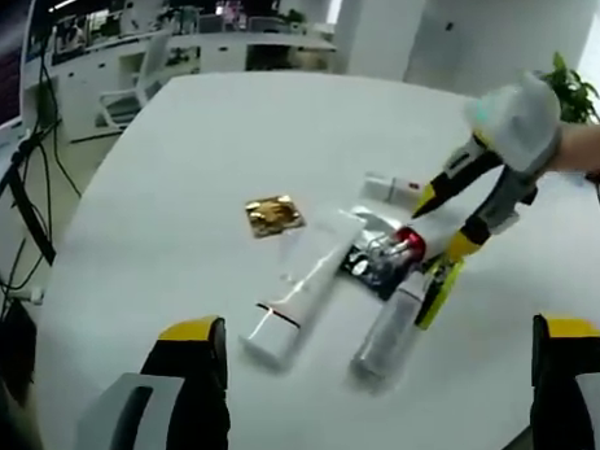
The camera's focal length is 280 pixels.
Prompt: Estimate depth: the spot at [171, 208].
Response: 338 millimetres

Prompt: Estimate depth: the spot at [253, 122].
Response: 551 millimetres

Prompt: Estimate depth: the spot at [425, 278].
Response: 248 millimetres

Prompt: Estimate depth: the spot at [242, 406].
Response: 177 millimetres

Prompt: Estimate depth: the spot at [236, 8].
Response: 3507 millimetres

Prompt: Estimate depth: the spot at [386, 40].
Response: 2232 millimetres

